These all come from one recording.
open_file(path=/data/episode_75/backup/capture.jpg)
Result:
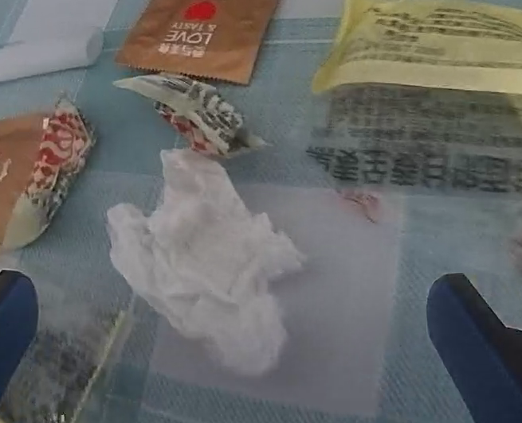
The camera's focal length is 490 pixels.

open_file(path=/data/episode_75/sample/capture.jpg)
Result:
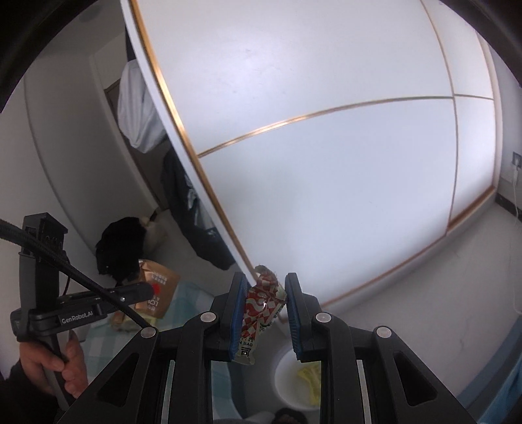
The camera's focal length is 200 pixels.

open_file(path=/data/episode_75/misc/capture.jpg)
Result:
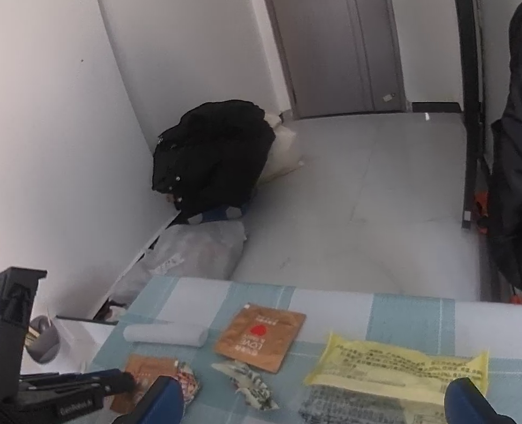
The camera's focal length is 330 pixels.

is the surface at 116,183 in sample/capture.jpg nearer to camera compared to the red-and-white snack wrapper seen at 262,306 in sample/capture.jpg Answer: no
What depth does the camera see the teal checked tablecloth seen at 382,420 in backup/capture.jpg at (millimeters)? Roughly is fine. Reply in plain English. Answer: The image puts the teal checked tablecloth seen at 382,420 in backup/capture.jpg at a depth of 130 millimetres.
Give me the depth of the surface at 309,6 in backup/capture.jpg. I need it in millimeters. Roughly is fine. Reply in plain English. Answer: The surface at 309,6 in backup/capture.jpg is at a depth of 189 millimetres.
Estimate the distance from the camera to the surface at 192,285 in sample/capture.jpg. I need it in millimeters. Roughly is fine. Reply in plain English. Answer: The estimated depth of the surface at 192,285 in sample/capture.jpg from the camera is 479 millimetres.
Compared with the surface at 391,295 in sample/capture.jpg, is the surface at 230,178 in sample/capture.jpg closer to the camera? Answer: yes
